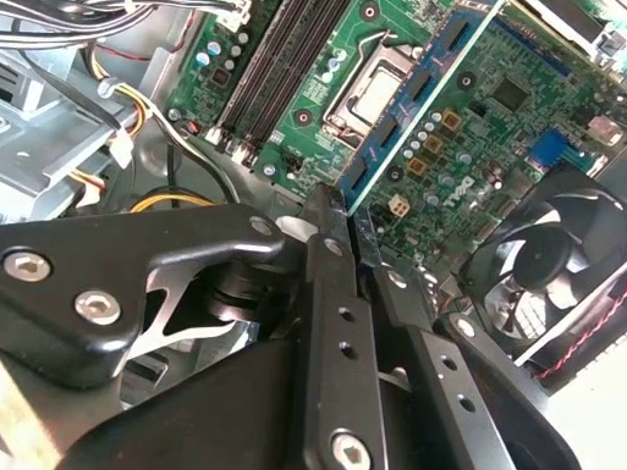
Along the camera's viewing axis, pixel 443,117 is 314 millimetres out.
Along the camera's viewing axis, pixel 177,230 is 100 millimetres out.
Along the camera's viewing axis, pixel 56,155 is 216 millimetres out.
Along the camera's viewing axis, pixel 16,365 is 70 millimetres out.
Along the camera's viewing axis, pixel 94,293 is 75 millimetres out.
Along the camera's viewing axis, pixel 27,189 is 190 millimetres out.
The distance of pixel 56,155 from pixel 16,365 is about 172 millimetres.
